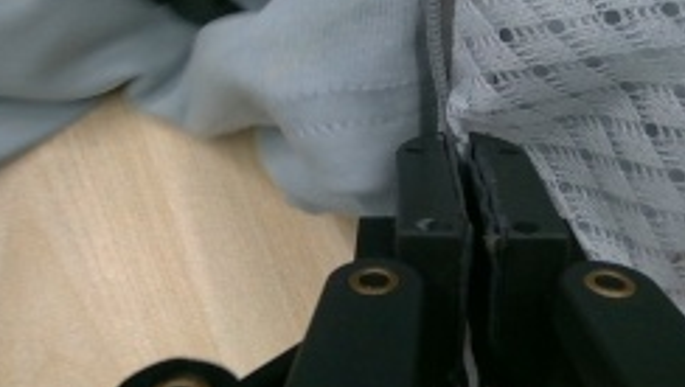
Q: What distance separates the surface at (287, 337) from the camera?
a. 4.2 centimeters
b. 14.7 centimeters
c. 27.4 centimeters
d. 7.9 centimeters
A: b
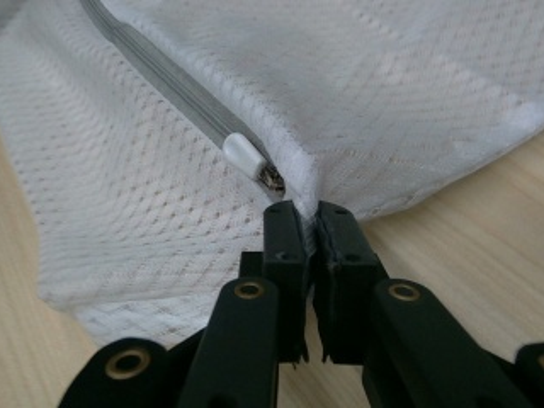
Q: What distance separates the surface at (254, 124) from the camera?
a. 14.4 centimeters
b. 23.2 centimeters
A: a
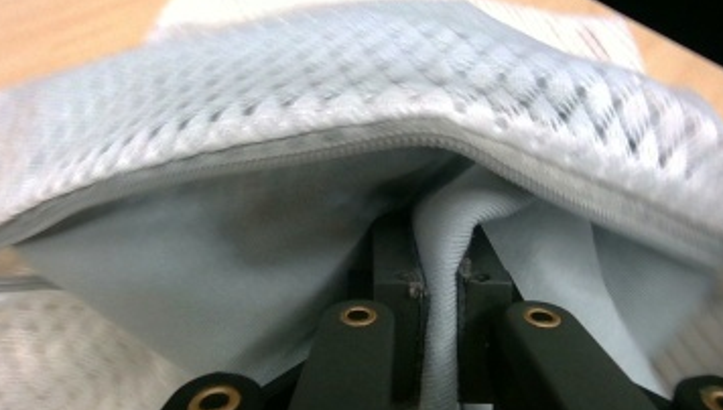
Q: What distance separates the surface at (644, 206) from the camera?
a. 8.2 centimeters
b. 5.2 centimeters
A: a
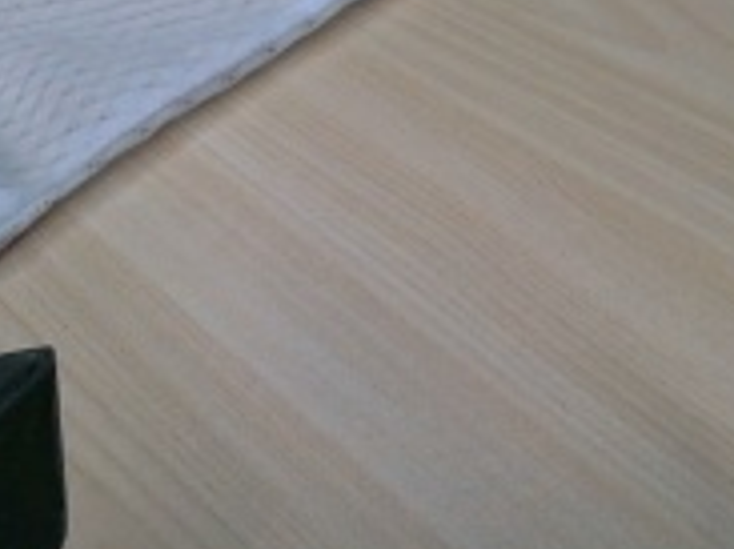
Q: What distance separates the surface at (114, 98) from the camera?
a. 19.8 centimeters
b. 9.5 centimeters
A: a
